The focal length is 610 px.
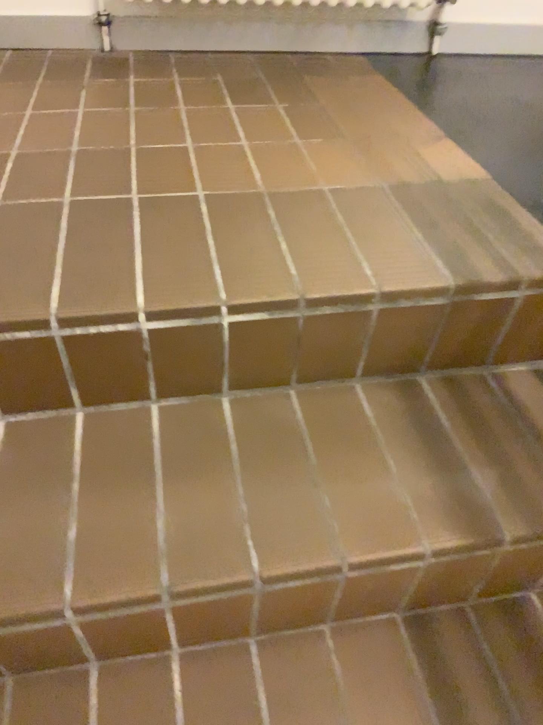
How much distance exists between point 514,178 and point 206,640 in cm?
91

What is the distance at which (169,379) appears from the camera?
0.86 m

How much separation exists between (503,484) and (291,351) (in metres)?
0.34

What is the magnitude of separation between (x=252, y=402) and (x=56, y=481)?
0.95 feet

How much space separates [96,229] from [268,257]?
10.3 inches

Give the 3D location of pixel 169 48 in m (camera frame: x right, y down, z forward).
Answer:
(-0.27, -0.82, 1.61)

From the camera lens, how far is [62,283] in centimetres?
79

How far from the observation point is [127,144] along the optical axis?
114cm

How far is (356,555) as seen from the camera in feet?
2.36

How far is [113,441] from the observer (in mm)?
833

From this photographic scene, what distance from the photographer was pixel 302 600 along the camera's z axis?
0.77 metres

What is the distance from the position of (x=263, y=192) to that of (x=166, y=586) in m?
0.62

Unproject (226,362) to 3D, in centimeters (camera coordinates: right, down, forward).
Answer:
(-6, 1, 86)

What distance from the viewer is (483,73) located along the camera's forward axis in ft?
5.09

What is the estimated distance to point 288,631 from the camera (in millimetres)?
824

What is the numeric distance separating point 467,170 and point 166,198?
1.78 feet

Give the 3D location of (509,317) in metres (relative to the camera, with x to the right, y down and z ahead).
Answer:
(0.35, -0.05, 0.88)

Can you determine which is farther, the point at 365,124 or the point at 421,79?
the point at 421,79

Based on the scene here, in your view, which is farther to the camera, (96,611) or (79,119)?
(79,119)

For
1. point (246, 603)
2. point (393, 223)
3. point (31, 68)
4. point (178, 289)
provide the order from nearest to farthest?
1. point (246, 603)
2. point (178, 289)
3. point (393, 223)
4. point (31, 68)

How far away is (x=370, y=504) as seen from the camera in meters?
0.77

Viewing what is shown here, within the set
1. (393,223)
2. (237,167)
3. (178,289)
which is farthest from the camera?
(237,167)

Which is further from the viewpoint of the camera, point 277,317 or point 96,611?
point 277,317
